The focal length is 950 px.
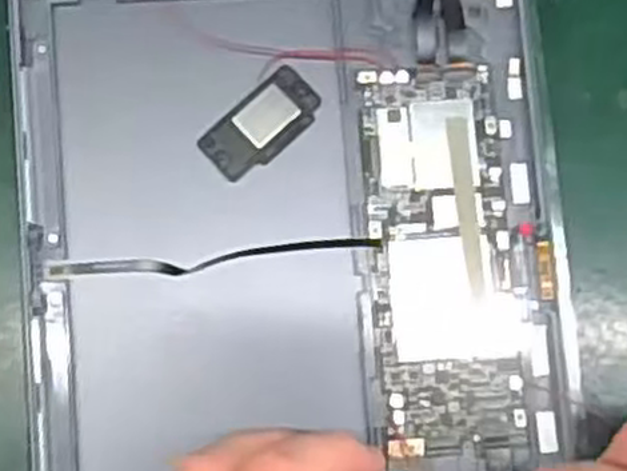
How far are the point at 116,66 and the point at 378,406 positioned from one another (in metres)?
0.137

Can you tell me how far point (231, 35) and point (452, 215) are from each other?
0.093 meters

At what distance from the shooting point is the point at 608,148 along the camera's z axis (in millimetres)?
339

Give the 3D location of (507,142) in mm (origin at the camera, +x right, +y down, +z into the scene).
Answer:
(64, -31, 314)

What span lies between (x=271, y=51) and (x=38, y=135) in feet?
0.260

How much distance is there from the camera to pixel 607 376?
0.329 metres

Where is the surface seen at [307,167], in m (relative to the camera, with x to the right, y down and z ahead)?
(-0.002, -0.022, 0.309)

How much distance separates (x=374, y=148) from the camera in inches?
12.15

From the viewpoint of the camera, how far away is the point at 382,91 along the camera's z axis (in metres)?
0.311

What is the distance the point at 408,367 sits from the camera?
0.985ft

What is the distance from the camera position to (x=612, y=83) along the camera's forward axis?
0.342m

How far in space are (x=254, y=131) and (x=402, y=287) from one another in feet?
0.226

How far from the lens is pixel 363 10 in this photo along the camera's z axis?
1.036 feet

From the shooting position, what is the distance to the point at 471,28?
0.316m

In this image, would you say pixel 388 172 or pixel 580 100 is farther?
pixel 580 100

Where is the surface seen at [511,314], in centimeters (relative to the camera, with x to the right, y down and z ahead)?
(6.4, 2.5, 30.5)

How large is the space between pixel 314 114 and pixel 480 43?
60 millimetres

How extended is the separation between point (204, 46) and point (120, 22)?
0.028 meters

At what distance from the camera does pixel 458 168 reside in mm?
309
